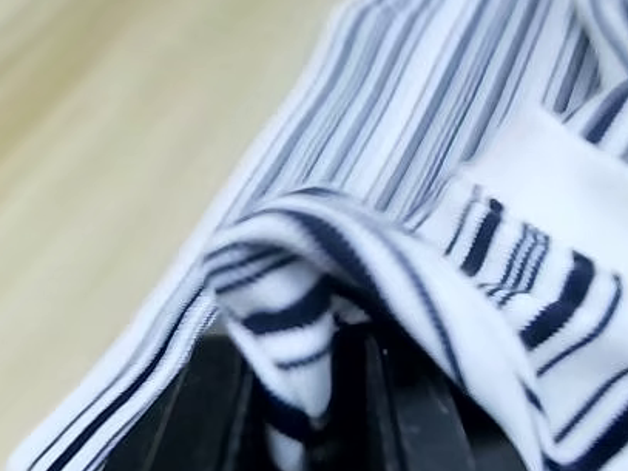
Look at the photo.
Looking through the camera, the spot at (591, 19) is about 15.9 centimetres away.
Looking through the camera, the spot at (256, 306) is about 6.5 centimetres away.
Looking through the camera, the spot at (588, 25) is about 15.7 centimetres away.
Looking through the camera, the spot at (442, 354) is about 6.1 centimetres away.
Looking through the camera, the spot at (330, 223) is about 6.5 centimetres away.
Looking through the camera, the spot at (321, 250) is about 6.4 centimetres away.
